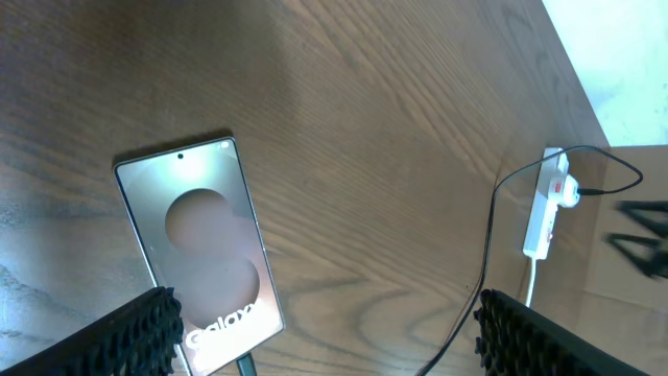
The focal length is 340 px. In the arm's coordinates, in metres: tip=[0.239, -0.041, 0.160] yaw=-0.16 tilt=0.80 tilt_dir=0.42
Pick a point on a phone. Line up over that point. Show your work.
Phone: pixel (182, 184)
Going straight down, the gripper lands at: (167, 226)
Gap right in the image ≈ 0.009 m
Gap up in the image ≈ 0.028 m
Image right, in the arm's axes = (cos(yaw), sin(yaw)) = (cos(-0.16), sin(-0.16)) = (0.987, -0.159)
Image up, in the arm's axes = (-sin(yaw), cos(yaw)) = (0.159, 0.987)
Move = gap right * image right + gap up * image up = 0.009 * (0.987, -0.159) + 0.028 * (0.159, 0.987) = (0.013, 0.026) m
Goal = tip + move = (0.239, -0.041) + (0.013, 0.026) = (0.252, -0.015) m
Length of the move = sqrt(0.013^2 + 0.026^2) = 0.029 m
Lined up before the move (within 0.02 m)? 0.029 >= 0.02, so no
